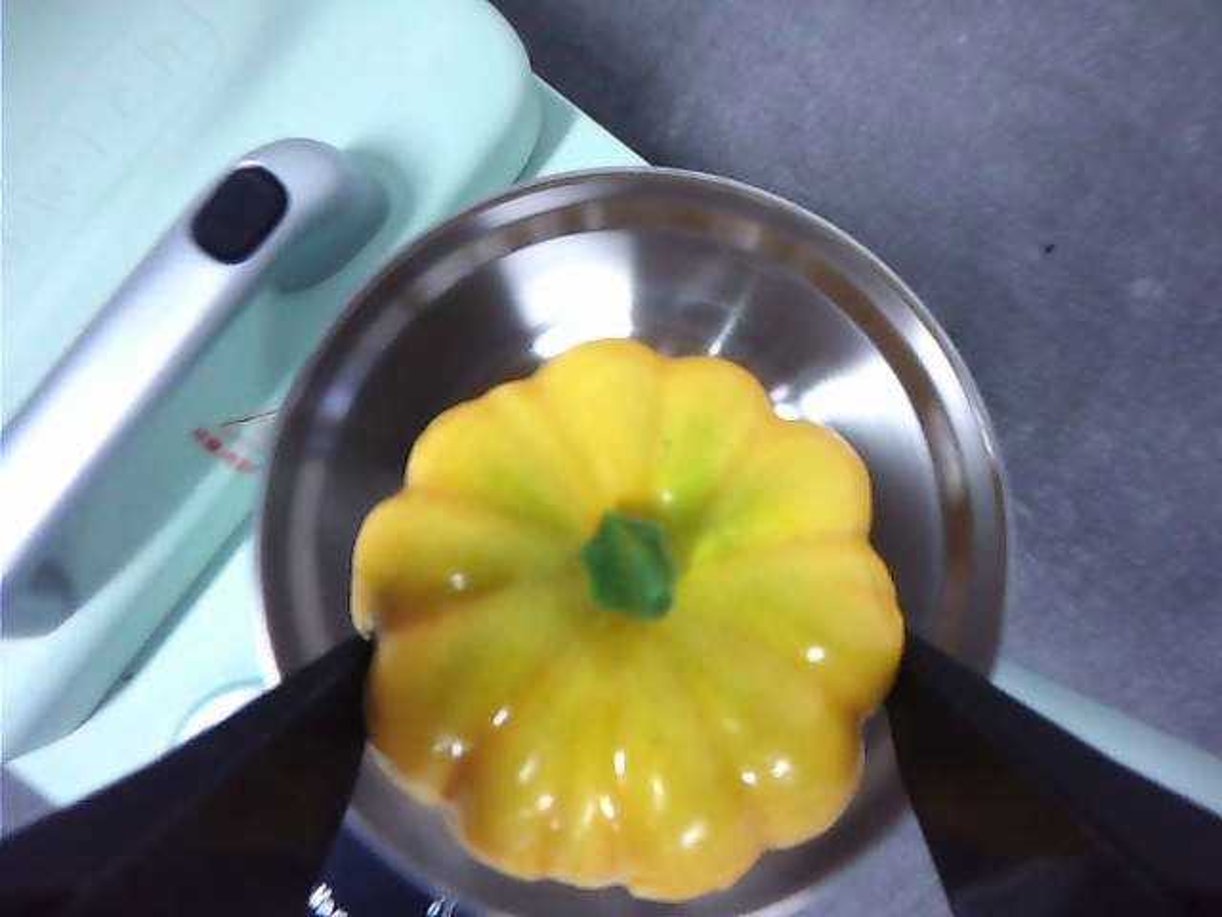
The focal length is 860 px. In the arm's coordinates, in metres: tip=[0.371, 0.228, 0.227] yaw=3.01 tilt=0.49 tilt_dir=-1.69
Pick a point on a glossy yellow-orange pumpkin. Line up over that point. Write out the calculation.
Glossy yellow-orange pumpkin: at (625, 597)
Where the gripper would land: (633, 662)
Error right in the image ≈ -0.001 m
Error up in the image ≈ 0.011 m
Image right, in the arm's axes = (cos(yaw), sin(yaw)) = (cos(3.01), sin(3.01)) = (-0.991, 0.131)
Image up, in the arm's axes = (-sin(yaw), cos(yaw)) = (-0.131, -0.991)
Move = error right × image right + error up × image up = -0.001 × (-0.991, 0.131) + 0.011 × (-0.131, -0.991) = (0.000, -0.011) m
Goal = tip + move = (0.371, 0.228) + (0.000, -0.011) = (0.371, 0.217) m
Distance to move = √(0.000² + (-0.011)²) = 0.011 m
Already lined up (within 0.02 m)? 0.011 < 0.02, so yes
